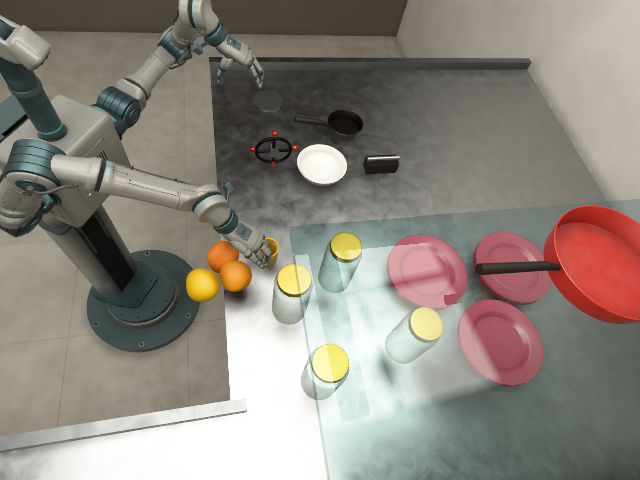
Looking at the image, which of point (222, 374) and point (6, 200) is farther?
point (222, 374)

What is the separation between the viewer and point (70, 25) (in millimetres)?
2986

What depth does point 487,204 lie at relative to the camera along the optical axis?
60.20 inches

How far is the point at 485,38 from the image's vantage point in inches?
92.30

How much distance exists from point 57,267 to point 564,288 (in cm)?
227.3

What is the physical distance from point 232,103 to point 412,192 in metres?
0.786

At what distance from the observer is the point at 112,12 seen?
2957 millimetres

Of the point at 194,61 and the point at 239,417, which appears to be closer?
the point at 239,417

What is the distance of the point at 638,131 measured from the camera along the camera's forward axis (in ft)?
4.970

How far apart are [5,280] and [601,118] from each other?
9.338 ft

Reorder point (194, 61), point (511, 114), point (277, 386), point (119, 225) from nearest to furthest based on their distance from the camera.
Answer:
point (277, 386) < point (511, 114) < point (119, 225) < point (194, 61)

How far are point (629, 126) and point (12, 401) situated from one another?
278.7 centimetres

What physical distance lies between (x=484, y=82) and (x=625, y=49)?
527mm

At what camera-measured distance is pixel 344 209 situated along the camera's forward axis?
1.432 meters

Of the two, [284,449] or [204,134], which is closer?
[284,449]

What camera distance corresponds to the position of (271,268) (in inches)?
50.50

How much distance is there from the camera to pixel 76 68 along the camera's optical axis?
112.10 inches

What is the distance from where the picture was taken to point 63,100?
110.4 cm

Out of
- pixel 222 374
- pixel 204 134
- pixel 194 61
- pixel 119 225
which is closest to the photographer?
pixel 222 374

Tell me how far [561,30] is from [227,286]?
6.030ft

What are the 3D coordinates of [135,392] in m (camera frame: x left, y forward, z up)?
(0.851, 1.882, -0.703)

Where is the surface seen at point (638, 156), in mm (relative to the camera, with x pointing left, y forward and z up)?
(-1188, 1523, 311)

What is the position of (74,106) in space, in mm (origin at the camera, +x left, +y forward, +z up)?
(661, 1099, 359)
